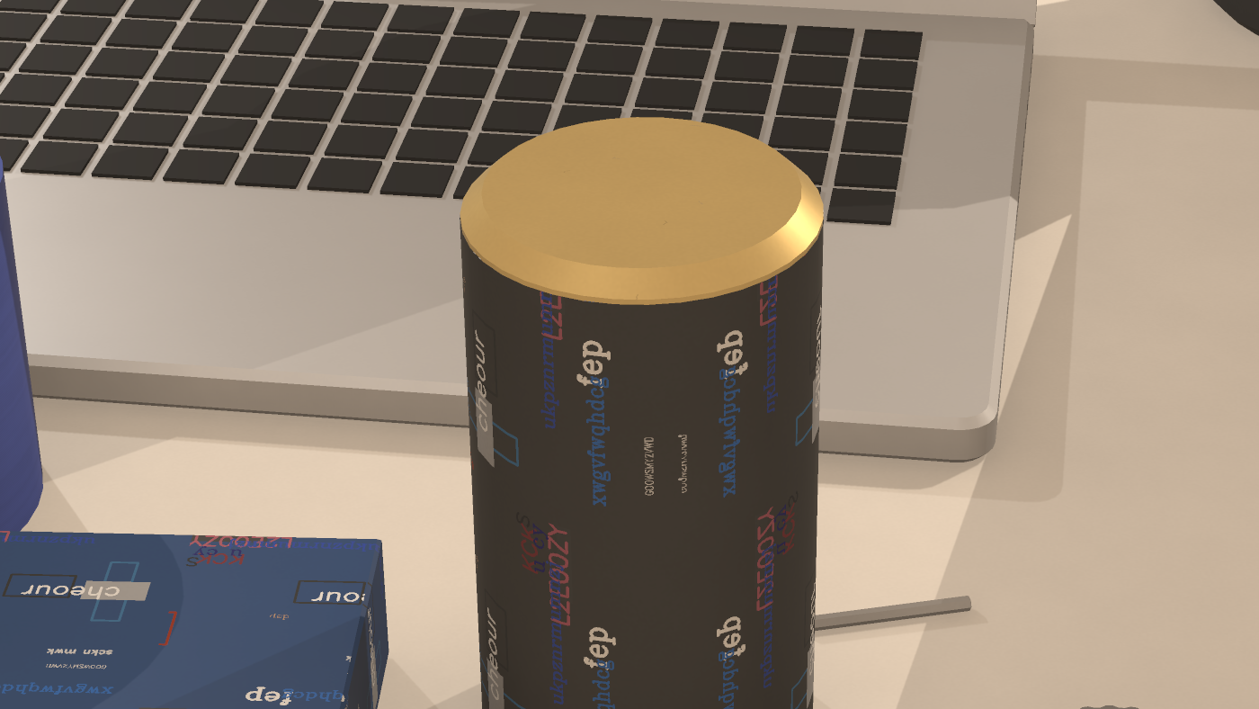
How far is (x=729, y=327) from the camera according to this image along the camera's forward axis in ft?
1.819

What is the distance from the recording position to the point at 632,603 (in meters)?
0.580

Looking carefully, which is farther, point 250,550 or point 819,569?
point 819,569

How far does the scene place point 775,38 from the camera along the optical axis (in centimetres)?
88.0

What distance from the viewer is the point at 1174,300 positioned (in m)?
0.780

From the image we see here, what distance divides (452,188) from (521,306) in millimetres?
256

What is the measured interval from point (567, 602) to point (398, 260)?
21.0 centimetres

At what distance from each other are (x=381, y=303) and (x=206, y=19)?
171 millimetres

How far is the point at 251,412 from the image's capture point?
74.0 centimetres

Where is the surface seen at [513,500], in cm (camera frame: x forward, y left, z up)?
(58.1, 2.1, -2.7)

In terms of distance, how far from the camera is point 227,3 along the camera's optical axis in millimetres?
905

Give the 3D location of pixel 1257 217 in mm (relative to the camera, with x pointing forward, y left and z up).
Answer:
(815, -162, 35)

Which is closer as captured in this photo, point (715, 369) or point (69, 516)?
point (715, 369)

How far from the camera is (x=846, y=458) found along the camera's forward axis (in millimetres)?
720

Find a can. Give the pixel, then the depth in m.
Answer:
(644,418), 0.560 m

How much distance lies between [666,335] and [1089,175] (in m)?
0.311

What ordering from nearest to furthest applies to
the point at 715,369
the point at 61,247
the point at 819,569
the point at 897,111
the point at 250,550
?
the point at 715,369 → the point at 250,550 → the point at 819,569 → the point at 61,247 → the point at 897,111

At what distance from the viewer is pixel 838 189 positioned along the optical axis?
2.637 feet
